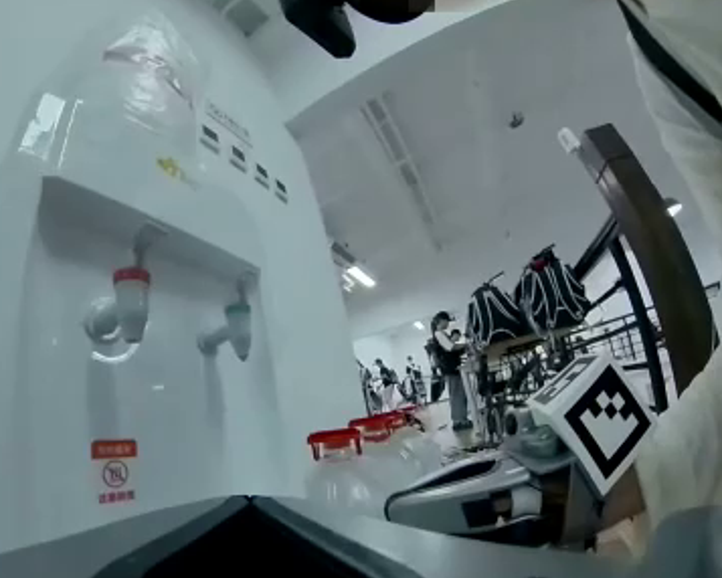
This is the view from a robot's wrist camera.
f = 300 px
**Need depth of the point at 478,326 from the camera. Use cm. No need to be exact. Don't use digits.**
Two hundred ten centimetres

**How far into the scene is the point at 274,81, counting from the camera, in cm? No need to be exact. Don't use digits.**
One hundred ninety-six centimetres

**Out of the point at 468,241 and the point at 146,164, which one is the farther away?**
The point at 468,241

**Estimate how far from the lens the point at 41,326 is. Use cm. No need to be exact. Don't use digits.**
Twelve centimetres

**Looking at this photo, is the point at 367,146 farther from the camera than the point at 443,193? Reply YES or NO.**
NO

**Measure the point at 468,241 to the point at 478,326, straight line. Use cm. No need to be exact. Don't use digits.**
Four hundred sixty-nine centimetres

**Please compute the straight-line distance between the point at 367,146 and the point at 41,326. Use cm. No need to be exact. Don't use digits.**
Four hundred six centimetres

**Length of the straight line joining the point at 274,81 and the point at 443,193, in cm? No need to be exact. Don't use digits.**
Three hundred sixty-three centimetres

